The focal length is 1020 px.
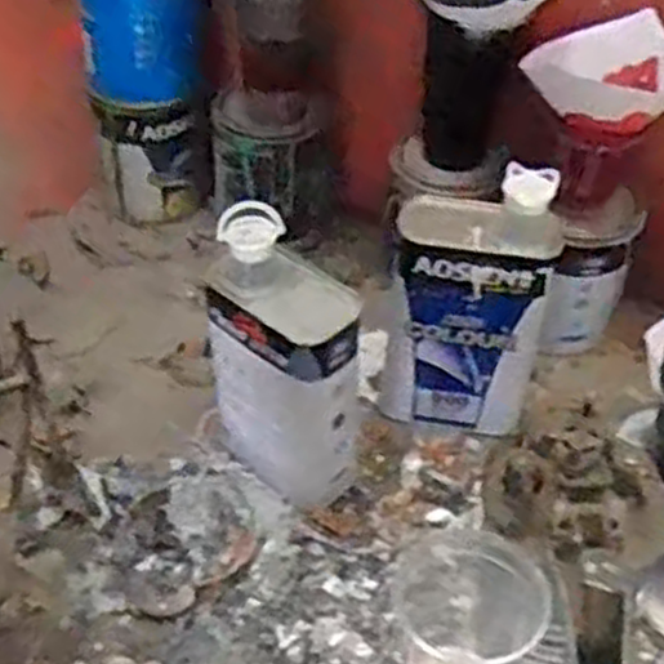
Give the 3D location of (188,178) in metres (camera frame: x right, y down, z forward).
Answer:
(-0.141, -0.150, 1.008)

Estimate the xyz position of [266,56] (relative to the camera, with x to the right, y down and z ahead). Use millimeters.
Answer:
(-55, -228, 855)

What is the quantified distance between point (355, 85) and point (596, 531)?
1.634ft

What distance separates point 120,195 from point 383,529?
1.435 feet

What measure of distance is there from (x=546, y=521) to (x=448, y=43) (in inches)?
15.60

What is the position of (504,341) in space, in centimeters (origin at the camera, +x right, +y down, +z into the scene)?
(12.9, 0.7, 76.7)

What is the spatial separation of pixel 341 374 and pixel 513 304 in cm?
13.9

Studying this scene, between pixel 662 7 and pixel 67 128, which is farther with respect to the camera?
pixel 67 128

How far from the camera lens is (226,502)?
62.5cm

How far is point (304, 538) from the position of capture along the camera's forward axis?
755 mm

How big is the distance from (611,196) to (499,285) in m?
0.169

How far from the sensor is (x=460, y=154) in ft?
2.825

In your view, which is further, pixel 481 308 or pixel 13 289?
pixel 13 289

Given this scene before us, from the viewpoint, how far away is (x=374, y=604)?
0.718 meters

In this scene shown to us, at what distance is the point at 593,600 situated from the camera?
22.08 inches

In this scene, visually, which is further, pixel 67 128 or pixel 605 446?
pixel 67 128

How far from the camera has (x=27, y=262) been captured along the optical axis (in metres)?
0.967

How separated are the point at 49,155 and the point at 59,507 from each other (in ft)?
2.851

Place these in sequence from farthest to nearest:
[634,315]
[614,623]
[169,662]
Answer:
[634,315], [169,662], [614,623]

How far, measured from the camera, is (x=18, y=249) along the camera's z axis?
0.984 meters

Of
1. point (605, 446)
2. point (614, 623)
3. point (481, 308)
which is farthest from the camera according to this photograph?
point (481, 308)

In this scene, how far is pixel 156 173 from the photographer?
0.999m

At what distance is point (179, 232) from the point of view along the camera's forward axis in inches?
40.41
